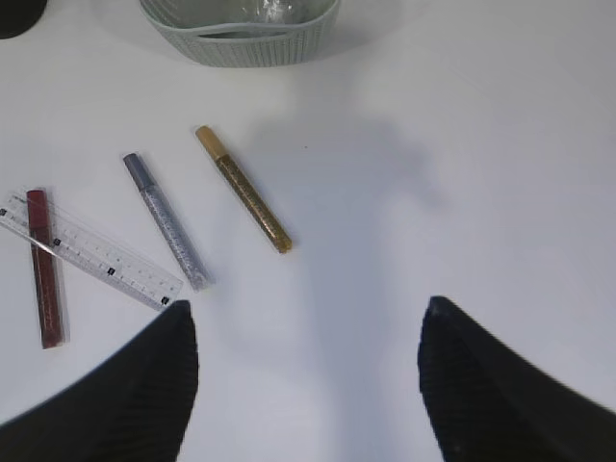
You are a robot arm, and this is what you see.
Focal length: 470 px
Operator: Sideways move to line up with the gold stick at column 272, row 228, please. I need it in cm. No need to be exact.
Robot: Estimate: 2 centimetres to the left.
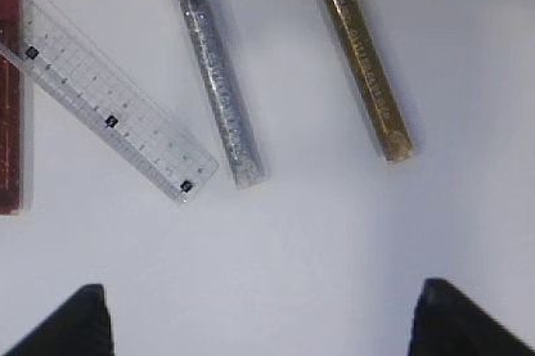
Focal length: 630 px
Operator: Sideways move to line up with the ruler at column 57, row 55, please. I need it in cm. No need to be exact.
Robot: Estimate: 10 centimetres to the left.
